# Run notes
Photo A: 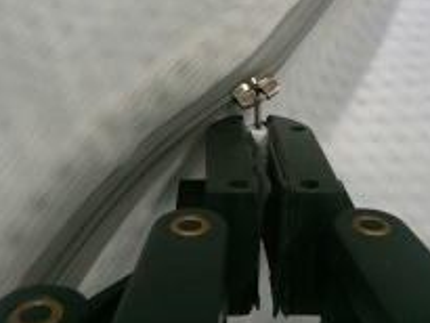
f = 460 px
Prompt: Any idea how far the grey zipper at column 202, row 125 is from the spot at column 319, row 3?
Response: about 0.066 m

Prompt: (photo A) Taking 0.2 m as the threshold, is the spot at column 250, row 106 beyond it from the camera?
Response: no

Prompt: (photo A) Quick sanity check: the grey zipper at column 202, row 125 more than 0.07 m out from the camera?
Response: yes

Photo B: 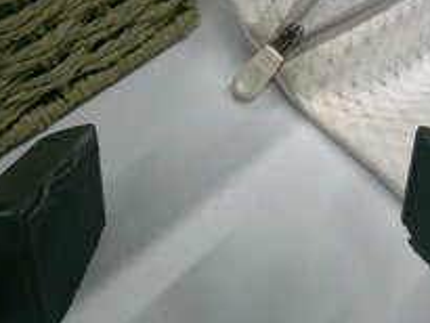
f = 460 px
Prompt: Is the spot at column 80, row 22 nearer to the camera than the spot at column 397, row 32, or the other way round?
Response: the spot at column 80, row 22

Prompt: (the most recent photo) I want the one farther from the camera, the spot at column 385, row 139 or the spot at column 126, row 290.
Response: the spot at column 385, row 139

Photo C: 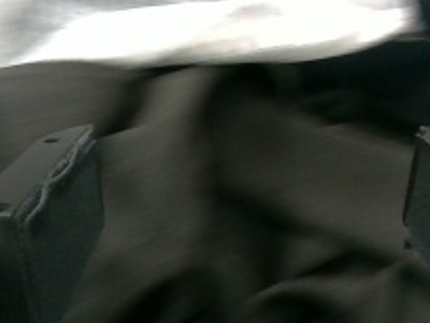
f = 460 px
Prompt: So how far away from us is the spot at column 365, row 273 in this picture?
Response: about 0.187 m

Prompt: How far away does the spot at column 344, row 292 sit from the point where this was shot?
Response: about 0.181 m

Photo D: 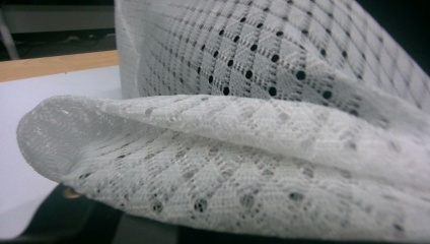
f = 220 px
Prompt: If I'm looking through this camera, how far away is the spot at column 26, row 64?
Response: about 0.320 m

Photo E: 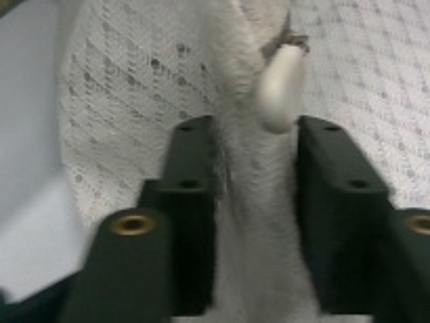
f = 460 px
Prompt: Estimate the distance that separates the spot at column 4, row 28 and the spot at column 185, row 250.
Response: about 0.114 m

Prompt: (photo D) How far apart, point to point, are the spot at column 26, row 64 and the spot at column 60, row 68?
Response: about 0.045 m

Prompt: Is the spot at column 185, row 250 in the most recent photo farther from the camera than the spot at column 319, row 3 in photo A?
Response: no

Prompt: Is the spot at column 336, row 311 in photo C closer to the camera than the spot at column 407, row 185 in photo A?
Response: no

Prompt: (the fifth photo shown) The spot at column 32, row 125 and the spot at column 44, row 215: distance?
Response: about 0.029 m

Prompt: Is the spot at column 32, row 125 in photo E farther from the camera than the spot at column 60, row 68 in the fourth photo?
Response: no

